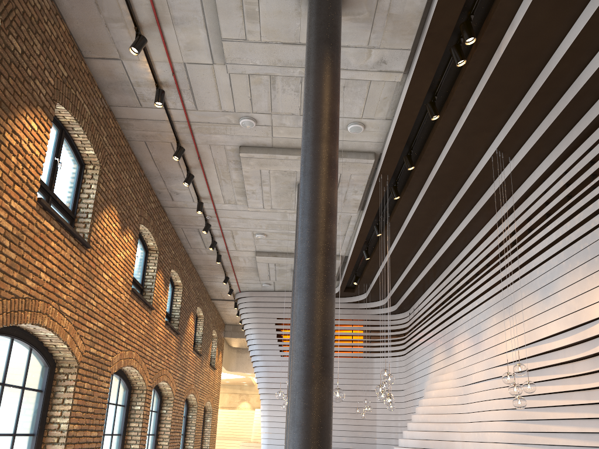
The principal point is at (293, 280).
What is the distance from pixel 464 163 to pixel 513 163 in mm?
815

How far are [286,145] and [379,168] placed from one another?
1.69 m

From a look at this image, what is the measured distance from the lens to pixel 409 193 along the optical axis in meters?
9.91

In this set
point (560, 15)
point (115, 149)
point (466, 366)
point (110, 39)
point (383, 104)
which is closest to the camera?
point (560, 15)

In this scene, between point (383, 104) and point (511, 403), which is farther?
point (511, 403)

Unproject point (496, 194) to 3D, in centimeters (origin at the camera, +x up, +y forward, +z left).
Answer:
(143, 863, -340)

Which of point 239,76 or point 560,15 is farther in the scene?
point 239,76

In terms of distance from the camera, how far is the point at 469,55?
6441 mm

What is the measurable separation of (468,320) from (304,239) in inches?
265

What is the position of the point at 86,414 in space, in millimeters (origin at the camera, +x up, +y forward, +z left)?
(-2003, 7676, 3075)

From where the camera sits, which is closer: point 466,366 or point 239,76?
point 239,76

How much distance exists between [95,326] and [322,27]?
210 inches

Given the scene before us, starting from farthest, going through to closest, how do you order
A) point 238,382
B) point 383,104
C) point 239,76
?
point 238,382 > point 383,104 > point 239,76

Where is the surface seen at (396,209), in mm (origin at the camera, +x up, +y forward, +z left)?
(1466, 10606, -2114)

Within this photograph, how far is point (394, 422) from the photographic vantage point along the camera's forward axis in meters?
15.8

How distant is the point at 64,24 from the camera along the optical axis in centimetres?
636

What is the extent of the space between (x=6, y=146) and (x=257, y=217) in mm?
6894

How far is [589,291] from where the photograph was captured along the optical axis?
622 cm

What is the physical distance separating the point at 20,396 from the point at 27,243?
206 cm

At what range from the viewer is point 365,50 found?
638cm

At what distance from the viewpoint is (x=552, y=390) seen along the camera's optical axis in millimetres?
7419

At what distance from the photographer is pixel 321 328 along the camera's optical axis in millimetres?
4454

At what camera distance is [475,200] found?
9.27 meters
